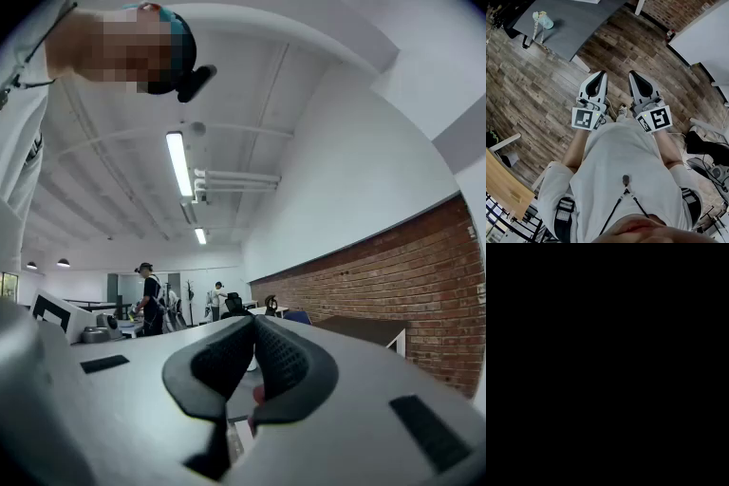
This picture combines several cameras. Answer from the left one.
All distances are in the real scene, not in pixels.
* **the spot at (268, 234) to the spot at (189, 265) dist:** 390 centimeters
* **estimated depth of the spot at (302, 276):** 199 centimeters
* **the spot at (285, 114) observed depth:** 144 centimeters
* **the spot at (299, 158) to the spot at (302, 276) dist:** 165 centimeters
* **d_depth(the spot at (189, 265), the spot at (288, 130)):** 390 centimeters
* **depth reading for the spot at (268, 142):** 187 centimeters
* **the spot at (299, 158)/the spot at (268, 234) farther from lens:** the spot at (268, 234)
